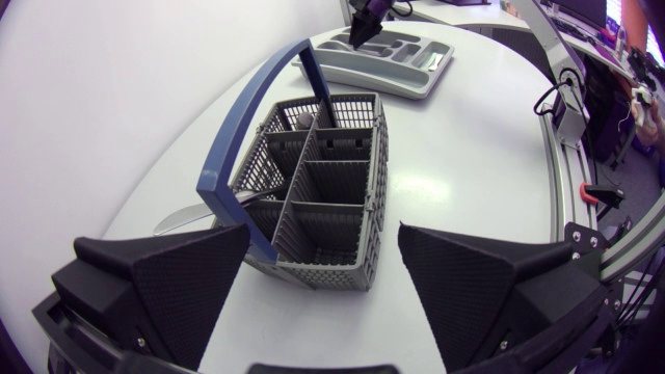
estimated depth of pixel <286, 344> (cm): 22
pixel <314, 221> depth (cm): 23
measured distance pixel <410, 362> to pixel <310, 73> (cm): 35
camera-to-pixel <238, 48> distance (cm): 72
